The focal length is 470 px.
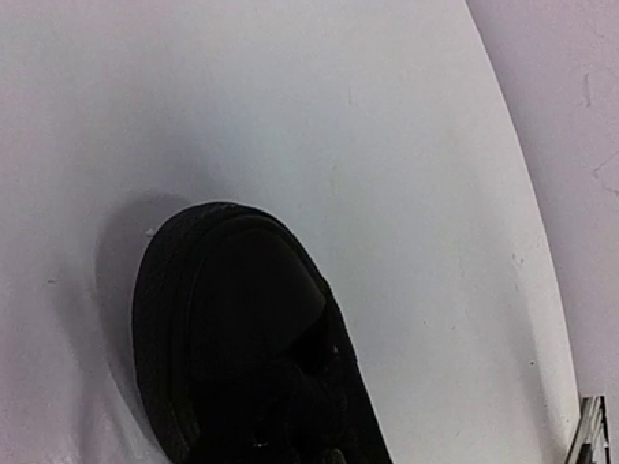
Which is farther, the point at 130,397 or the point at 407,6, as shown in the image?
the point at 407,6

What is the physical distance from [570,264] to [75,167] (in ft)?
2.050

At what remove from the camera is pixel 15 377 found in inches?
4.80

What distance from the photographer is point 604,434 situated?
0.590m

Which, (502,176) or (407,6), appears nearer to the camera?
(407,6)

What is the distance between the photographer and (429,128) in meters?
0.364

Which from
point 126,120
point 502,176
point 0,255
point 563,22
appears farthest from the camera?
point 563,22

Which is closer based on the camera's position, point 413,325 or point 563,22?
point 413,325

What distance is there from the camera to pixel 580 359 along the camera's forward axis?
23.44 inches

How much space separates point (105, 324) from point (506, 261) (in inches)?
15.20

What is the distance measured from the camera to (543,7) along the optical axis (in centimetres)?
52.5

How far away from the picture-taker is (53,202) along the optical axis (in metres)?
0.144

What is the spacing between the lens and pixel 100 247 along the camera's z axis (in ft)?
0.506

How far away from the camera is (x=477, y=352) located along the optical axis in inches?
13.61

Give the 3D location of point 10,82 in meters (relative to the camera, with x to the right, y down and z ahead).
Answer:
(-0.108, -0.053, 0.138)

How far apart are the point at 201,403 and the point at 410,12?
395mm

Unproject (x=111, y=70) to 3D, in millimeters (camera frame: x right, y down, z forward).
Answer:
(-81, -66, 170)

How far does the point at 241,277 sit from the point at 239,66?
5.07 inches

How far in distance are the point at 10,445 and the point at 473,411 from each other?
31.0 cm

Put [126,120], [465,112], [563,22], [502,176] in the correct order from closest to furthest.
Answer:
[126,120] < [465,112] < [502,176] < [563,22]

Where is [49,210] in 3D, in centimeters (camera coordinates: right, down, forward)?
(-8.9, -0.7, 14.3)

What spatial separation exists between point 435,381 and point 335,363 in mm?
158

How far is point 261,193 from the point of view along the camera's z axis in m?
0.216
